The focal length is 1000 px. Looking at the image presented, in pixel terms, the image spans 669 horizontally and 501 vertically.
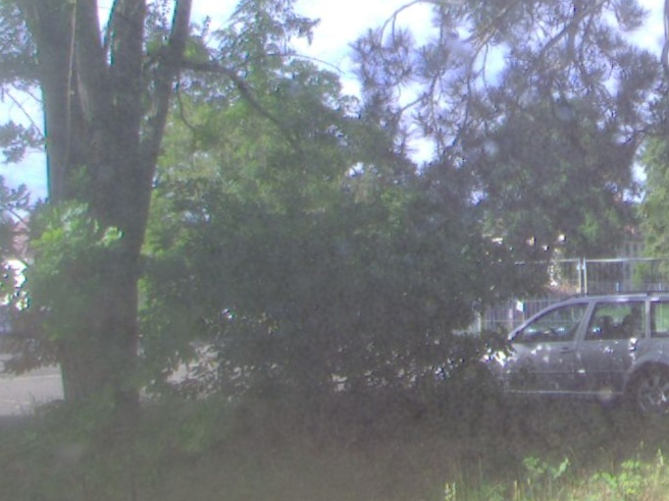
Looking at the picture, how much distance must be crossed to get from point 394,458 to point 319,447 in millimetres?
918

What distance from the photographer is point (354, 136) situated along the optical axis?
12.0 m

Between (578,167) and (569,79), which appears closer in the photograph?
(569,79)

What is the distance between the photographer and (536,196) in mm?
8549

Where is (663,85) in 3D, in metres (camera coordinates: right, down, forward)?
(2.98, -1.48, 8.86)

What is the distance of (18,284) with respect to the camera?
553cm

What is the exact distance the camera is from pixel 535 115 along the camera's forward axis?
27.7 feet

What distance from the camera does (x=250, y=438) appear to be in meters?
9.81

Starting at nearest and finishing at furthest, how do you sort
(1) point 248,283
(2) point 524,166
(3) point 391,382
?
(1) point 248,283 < (2) point 524,166 < (3) point 391,382

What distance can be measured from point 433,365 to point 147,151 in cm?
334

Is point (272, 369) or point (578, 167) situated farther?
point (578, 167)

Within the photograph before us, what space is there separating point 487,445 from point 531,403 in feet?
5.75

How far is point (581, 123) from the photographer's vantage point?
878cm

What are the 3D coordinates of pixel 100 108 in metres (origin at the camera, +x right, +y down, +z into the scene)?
(-1.66, -1.00, 8.09)

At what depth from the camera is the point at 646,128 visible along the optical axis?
31.4 feet

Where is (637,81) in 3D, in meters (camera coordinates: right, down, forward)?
(2.73, -1.50, 8.84)

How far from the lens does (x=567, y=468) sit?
715 cm

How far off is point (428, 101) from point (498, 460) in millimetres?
2872

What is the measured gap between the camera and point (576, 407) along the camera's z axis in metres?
10.4

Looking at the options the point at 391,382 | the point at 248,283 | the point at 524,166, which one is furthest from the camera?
the point at 391,382

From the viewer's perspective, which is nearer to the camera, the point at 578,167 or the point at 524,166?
the point at 524,166

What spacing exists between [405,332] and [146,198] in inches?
104

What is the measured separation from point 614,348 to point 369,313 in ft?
12.2
